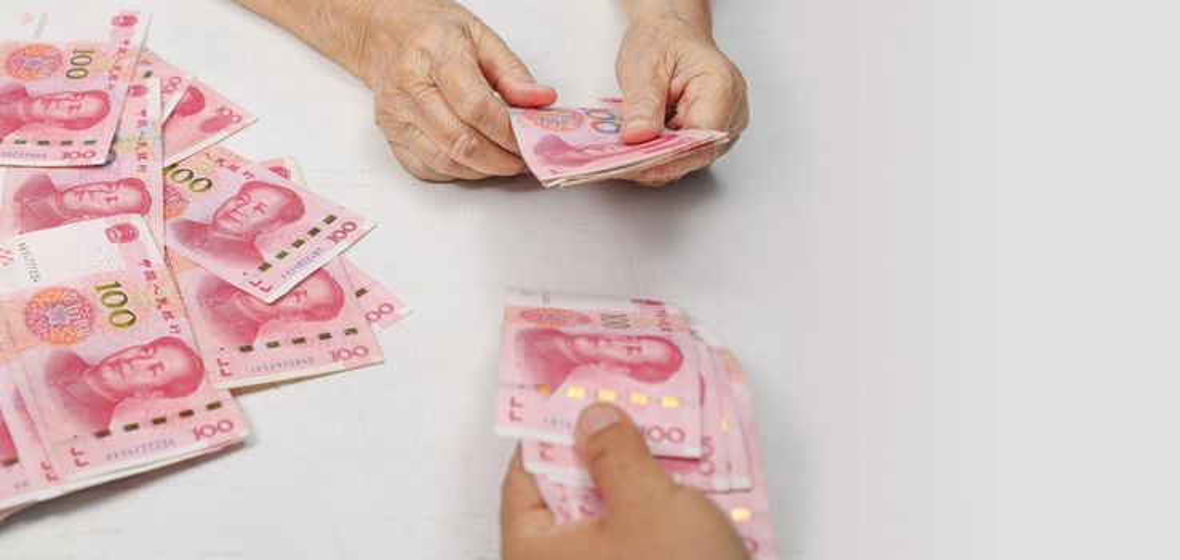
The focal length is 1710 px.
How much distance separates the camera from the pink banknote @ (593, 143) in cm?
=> Approximately 70.3 centimeters.
